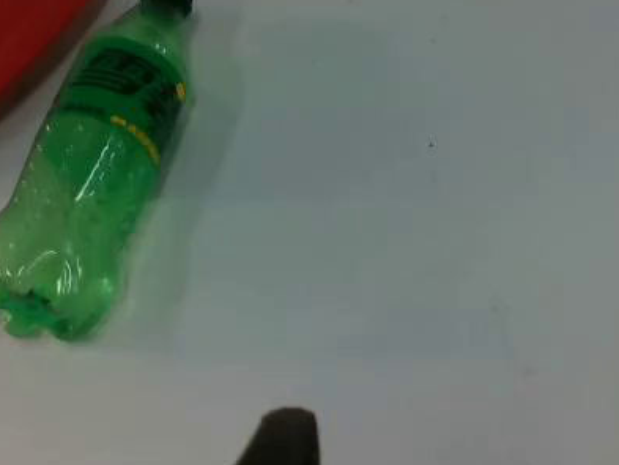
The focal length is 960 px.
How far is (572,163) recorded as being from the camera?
1.688 feet

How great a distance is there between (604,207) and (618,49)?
0.126 metres

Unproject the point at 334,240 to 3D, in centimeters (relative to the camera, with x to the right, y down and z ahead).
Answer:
(1.3, 0.4, 49.4)

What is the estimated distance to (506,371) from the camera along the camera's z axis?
438 millimetres

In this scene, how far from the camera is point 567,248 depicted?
1.571 ft

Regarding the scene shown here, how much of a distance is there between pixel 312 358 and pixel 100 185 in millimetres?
131

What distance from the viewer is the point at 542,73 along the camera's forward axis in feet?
1.838

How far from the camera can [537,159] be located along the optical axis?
0.518m

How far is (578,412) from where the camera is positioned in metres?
0.423

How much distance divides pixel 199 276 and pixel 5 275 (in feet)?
0.302

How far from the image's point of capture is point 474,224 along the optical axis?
0.493 meters

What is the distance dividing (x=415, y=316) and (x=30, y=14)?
328mm

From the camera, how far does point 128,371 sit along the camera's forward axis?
456mm

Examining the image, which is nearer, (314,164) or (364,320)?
(364,320)

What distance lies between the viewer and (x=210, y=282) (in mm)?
485

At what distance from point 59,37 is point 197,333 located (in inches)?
8.86

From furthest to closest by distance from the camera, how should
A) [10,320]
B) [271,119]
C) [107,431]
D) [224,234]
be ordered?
[271,119], [224,234], [10,320], [107,431]

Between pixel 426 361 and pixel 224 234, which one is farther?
pixel 224 234

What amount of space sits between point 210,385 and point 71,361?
68 mm

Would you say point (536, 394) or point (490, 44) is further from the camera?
point (490, 44)

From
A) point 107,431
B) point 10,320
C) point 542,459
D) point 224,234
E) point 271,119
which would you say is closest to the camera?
point 542,459

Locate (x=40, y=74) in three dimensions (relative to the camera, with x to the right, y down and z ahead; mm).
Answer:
(-163, -96, 594)

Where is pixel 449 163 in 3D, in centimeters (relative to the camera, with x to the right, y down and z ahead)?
(7.7, -3.8, 52.1)
